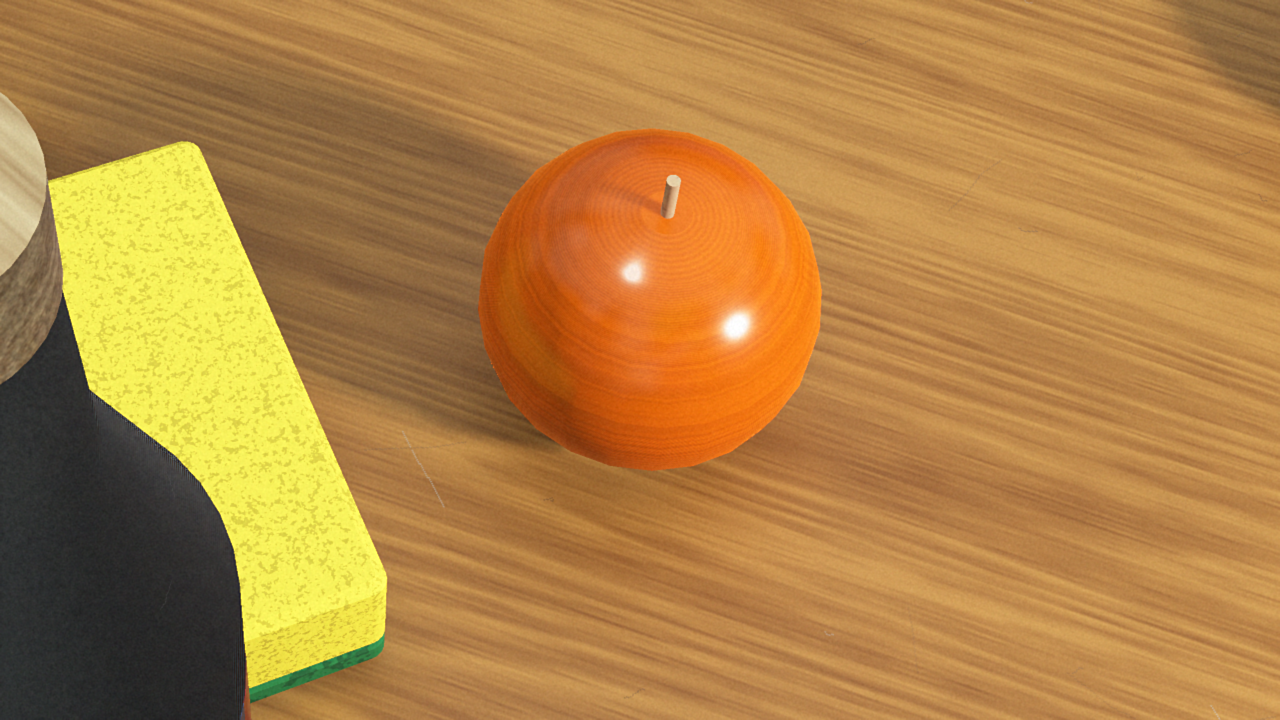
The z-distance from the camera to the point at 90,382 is 18.0 in.
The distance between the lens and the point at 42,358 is 10.0 in.
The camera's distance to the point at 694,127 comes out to 21.1 in.
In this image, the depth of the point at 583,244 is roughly 17.8 in.
